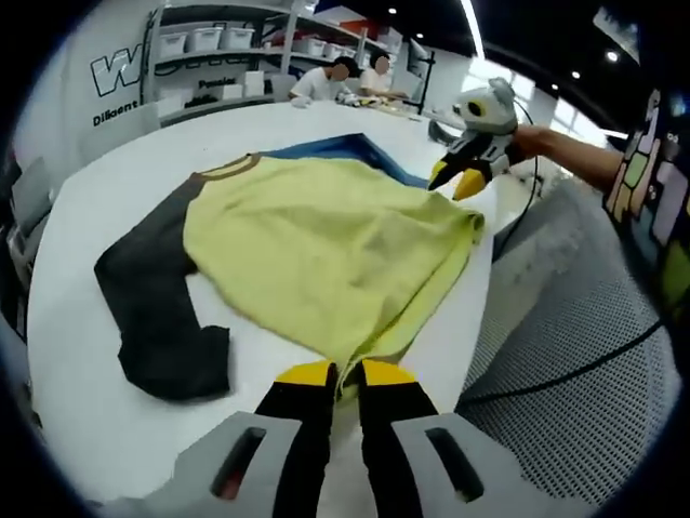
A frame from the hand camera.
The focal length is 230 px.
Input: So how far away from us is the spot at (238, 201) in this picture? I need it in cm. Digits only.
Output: 26.3
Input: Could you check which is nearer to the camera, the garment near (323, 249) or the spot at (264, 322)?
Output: spot at (264, 322)
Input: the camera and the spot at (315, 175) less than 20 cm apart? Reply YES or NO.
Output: NO
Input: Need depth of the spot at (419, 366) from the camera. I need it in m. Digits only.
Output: 0.154
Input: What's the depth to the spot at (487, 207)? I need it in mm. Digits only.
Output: 398
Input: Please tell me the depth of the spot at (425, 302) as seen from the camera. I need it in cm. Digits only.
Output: 19.6
